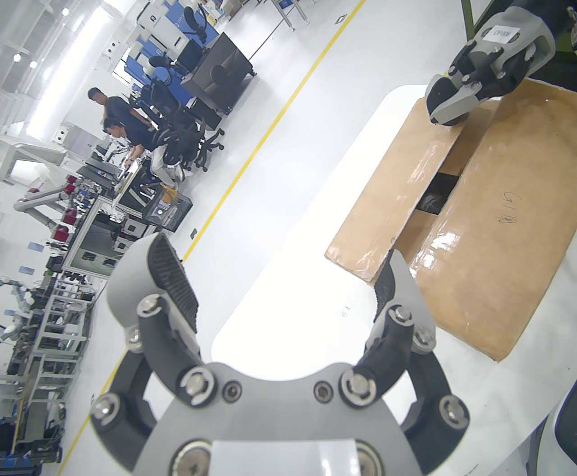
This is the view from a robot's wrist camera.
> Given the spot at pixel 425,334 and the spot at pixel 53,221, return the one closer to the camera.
spot at pixel 425,334
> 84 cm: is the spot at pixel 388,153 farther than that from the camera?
no
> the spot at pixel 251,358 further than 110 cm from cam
no
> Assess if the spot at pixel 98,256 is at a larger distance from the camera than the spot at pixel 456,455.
yes
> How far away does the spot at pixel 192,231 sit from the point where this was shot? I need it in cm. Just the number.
251.4
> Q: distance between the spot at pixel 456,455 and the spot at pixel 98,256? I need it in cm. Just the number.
387.8
